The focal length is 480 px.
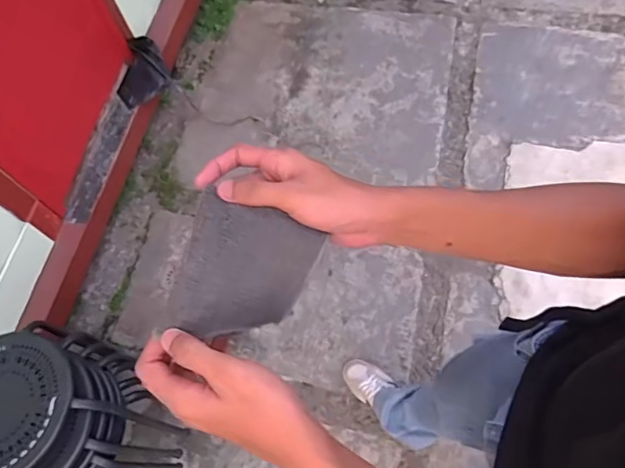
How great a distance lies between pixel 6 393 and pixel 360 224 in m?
0.857

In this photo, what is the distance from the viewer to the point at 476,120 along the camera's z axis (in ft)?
5.904

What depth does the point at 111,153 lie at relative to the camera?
164.5cm

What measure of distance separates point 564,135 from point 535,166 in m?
0.169

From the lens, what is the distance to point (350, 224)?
402 millimetres

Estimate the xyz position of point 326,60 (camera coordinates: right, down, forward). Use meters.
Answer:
(0.057, -0.719, 1.999)

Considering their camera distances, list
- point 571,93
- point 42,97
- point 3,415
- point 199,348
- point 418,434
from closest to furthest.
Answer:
point 199,348 → point 3,415 → point 418,434 → point 42,97 → point 571,93

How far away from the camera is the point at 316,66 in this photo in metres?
1.992

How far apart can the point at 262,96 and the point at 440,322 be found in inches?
43.73

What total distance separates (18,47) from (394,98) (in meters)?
1.298

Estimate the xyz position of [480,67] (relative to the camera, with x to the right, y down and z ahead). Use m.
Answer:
(0.664, -0.657, 1.913)

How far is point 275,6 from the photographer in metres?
2.102

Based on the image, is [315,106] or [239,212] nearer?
[239,212]

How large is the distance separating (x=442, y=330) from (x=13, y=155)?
1.507 metres

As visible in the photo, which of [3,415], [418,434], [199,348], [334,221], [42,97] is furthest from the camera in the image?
[42,97]

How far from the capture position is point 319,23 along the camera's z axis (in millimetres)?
2050

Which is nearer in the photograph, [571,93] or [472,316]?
[472,316]

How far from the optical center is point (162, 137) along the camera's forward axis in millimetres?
1889

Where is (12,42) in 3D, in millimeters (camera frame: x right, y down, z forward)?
(-935, -599, 1509)

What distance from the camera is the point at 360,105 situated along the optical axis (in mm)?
1882

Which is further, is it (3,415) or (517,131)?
(517,131)

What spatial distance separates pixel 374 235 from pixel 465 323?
1206mm

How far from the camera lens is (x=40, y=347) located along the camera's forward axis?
0.954 metres
